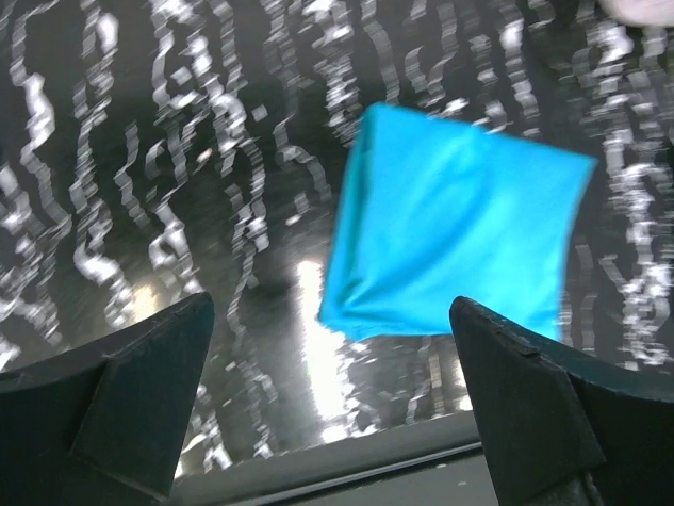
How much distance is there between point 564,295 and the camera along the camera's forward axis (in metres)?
0.414

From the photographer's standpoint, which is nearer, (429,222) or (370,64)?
(429,222)

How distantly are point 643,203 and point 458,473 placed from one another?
34.1 cm

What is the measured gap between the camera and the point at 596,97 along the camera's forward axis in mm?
432

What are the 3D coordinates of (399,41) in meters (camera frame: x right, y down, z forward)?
(0.059, -0.197, 0.385)

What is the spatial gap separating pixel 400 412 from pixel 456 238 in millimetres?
164

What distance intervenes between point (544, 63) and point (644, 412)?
0.453m

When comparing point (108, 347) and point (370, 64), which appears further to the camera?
point (370, 64)

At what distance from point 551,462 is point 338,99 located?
341 millimetres

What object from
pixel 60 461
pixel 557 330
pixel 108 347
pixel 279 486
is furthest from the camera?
pixel 557 330

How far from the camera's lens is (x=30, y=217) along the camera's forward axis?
1.027 feet

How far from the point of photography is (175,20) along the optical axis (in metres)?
0.342

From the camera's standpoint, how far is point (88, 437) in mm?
76

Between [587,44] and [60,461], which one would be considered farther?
[587,44]

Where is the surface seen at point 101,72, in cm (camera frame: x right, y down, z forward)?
(-18.7, -14.3, 32.8)

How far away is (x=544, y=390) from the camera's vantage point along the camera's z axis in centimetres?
8.5

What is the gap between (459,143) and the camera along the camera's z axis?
1.146ft

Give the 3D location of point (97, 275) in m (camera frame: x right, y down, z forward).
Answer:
(-0.187, 0.017, 0.322)

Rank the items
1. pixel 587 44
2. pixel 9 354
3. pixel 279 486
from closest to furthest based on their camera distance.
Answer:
1. pixel 9 354
2. pixel 279 486
3. pixel 587 44

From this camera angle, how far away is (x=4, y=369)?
0.306 metres

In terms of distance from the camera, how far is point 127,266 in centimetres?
32.7

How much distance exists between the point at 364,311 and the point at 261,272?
0.093m

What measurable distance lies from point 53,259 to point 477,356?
0.323 m
